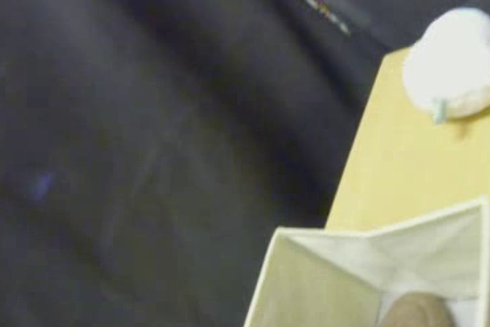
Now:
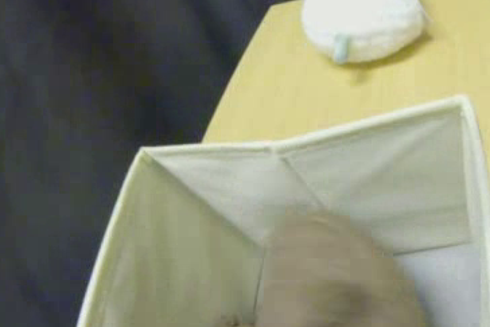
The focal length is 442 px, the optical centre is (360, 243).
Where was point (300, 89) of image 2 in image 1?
[413, 145]
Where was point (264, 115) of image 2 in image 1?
[385, 172]
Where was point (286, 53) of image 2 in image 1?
[398, 110]
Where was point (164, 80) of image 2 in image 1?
[302, 133]
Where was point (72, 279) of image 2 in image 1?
[235, 310]
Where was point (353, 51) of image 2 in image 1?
[450, 111]
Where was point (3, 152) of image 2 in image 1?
[166, 213]
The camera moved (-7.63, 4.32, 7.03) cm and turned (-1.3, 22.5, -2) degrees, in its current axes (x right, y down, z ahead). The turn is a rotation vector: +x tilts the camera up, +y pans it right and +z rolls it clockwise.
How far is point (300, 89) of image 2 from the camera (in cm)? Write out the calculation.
Same point in image 1: (413, 145)
Lens distortion: too large to triangulate
Depth ≈ 51.0 cm
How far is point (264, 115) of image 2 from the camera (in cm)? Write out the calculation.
Same point in image 1: (385, 172)
Lens distortion: too large to triangulate
Depth ≈ 50.8 cm
